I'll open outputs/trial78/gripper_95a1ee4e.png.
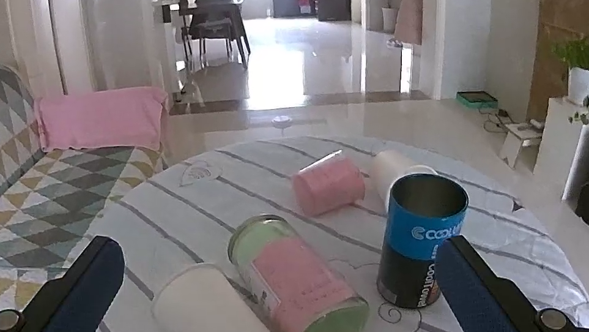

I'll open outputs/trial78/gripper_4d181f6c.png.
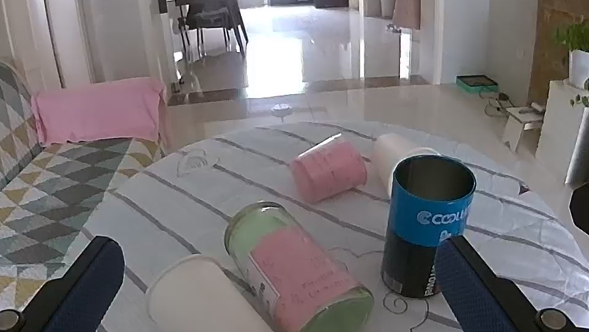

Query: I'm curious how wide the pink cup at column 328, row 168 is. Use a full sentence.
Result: From the image, the width of the pink cup at column 328, row 168 is estimated at 8.2 cm.
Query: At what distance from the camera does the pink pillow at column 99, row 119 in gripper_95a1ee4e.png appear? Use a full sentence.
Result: The pink pillow at column 99, row 119 in gripper_95a1ee4e.png is at a depth of 143.2 cm.
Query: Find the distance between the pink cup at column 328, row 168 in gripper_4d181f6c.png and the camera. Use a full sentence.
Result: Along the camera's viewing axis, the pink cup at column 328, row 168 in gripper_4d181f6c.png is 40.8 cm out.
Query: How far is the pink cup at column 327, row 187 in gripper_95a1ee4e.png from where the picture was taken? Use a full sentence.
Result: The camera sees the pink cup at column 327, row 187 in gripper_95a1ee4e.png at a depth of 42.1 cm.
